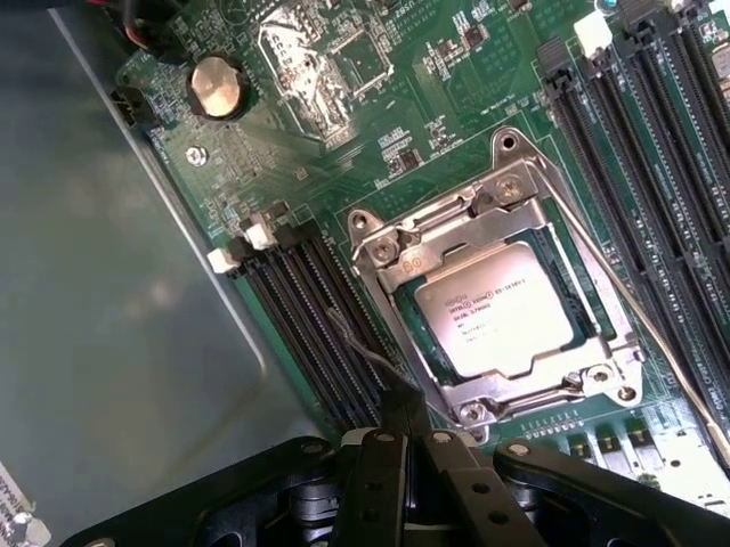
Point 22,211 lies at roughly 12.6 centimetres from the camera.
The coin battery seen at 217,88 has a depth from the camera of 15.7 centimetres.
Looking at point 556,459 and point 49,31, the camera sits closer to point 556,459.
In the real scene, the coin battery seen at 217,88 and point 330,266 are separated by 7.4 centimetres, point to point.
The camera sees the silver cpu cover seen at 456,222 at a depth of 14.6 centimetres.
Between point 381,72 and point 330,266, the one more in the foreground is point 381,72.
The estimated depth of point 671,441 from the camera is 15.3 centimetres.
